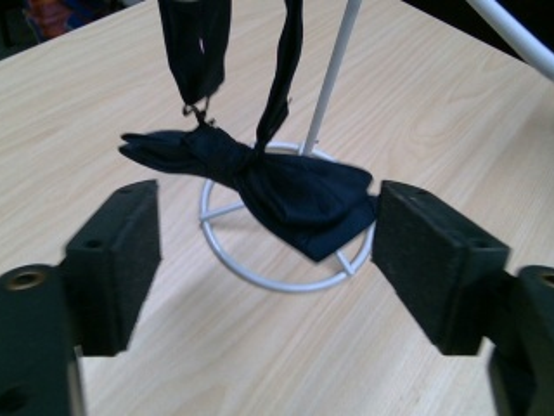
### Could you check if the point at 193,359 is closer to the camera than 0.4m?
Yes.

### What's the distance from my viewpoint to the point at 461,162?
36.6cm.

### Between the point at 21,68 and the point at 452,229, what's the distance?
41.2cm.

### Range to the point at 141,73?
36.6cm.

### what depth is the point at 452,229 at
8.3cm.

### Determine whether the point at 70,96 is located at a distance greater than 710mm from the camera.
No.

